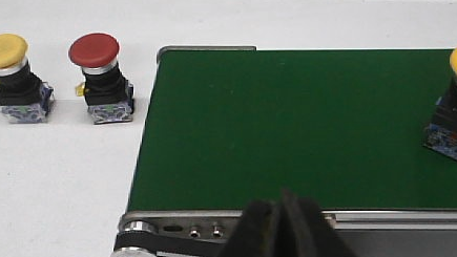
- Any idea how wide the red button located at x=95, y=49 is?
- Approximately 3.6 cm.
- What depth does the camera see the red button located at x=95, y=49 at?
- Approximately 40.7 cm.
